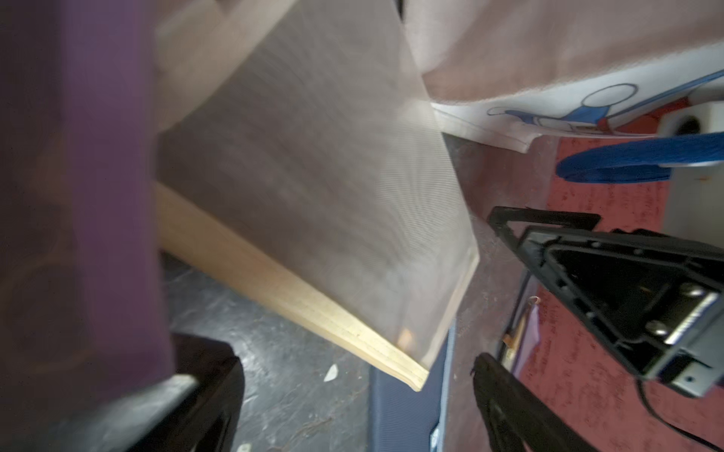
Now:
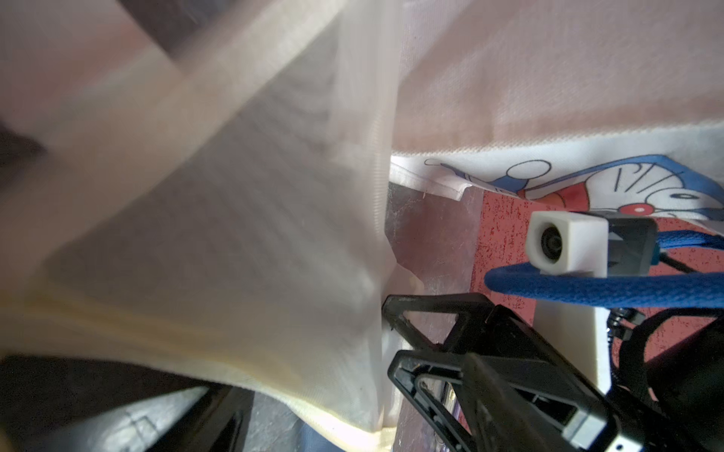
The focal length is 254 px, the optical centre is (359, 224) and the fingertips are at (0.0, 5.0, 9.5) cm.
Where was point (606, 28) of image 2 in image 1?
out of view
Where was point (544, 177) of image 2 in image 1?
[630, 100]
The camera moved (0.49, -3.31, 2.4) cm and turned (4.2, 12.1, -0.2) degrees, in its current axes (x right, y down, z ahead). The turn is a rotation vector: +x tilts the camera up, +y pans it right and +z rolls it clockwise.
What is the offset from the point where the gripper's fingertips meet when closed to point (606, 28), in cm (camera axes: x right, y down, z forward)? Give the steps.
Same point in image 1: out of view, so can't triangulate
Depth by eye ≈ 9.1 cm
Right of the camera ≈ 8.9 cm
Down from the camera ≈ -6.6 cm
Offset = (right, down, depth) - fingertips = (8.9, -6.6, 9.1) - (0.0, 5.0, 9.5) = (8.9, -11.6, -0.4) cm
Between the fingers? no
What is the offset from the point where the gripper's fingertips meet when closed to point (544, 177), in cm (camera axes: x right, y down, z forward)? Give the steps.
Same point in image 1: (630, 100)
Lens distortion: small, but non-square pixels can throw off triangulation
Depth by eye ≈ 15.3 cm
Right of the camera ≈ 11.2 cm
Down from the camera ≈ -2.6 cm
Offset = (right, down, depth) - fingertips = (11.2, -2.6, 15.3) - (0.0, 5.0, 9.5) = (11.2, -7.6, 5.8) cm
Between the fingers? no
